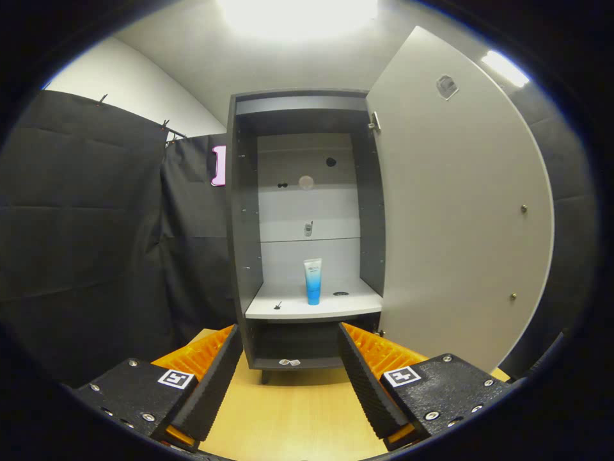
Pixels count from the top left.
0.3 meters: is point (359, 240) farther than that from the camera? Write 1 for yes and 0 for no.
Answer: 1
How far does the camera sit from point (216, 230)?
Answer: Looks like 0.975 meters.
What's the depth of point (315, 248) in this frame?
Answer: 0.673 meters, roughly.
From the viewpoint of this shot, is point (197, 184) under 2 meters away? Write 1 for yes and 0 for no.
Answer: 1
